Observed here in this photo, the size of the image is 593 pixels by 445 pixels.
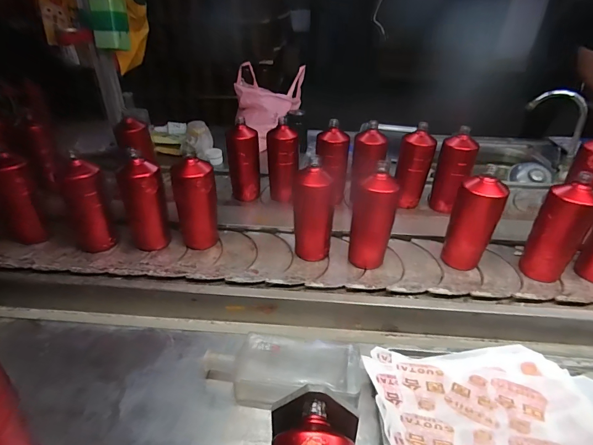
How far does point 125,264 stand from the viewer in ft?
2.424

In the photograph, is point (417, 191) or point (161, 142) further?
point (161, 142)

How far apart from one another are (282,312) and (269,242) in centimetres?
19.6

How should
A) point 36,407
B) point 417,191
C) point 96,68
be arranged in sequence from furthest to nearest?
point 96,68 → point 417,191 → point 36,407

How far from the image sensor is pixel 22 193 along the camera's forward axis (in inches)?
30.88

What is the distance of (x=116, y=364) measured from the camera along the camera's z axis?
22.08 inches

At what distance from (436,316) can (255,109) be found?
3.155 feet

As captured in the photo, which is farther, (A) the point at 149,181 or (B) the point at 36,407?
(A) the point at 149,181

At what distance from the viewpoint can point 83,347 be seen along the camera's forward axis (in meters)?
0.584

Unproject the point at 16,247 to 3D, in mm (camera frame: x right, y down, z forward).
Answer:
(-577, 51, 733)

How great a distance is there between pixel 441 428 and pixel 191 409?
339mm

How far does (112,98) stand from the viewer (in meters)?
1.164

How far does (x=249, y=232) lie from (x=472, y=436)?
1.886 feet

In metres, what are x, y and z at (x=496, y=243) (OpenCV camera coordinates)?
(0.471, 0.049, 0.839)

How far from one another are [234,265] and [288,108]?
808 millimetres

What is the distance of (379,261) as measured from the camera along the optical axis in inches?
28.71

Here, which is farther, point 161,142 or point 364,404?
point 161,142

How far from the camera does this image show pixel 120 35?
106.3 centimetres

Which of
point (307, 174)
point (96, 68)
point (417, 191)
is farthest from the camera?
point (96, 68)

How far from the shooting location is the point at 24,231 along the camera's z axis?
83.7 cm

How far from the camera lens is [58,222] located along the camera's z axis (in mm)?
767

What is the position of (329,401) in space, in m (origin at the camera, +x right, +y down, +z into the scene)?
(0.035, 0.192, 0.380)

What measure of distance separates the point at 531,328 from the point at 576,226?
0.204 metres
